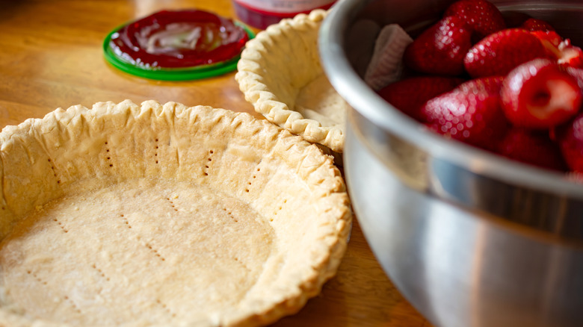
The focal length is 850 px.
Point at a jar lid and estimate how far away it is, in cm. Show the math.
Location: (179, 41)
Opposite edges: (104, 48), (253, 36)
Span in pixels = sqrt((253 - 104)^2 + (48 - 36)^2) = 149 px
Actual span ≈ 12.2 cm
Depth = focal length * actual span / span in pixels = 850 * 12.2 / 149 = 69.6 cm
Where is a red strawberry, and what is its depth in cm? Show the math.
Location: (503, 52)
Opposite edges: (464, 65), (540, 40)
Span in pixels = sqrt((540 - 464)^2 + (65 - 40)^2) = 80 px
Actual span ≈ 4.2 cm
Depth = focal length * actual span / span in pixels = 850 * 4.2 / 80 = 44.6 cm
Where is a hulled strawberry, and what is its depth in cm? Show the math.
Location: (469, 113)
Opposite edges: (421, 113), (503, 113)
Span in pixels = 503 - 421 = 82 px
Actual span ≈ 3.9 cm
Depth = focal length * actual span / span in pixels = 850 * 3.9 / 82 = 40.4 cm
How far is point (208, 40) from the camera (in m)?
0.705
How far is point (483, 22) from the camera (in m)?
0.480
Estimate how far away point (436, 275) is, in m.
0.389
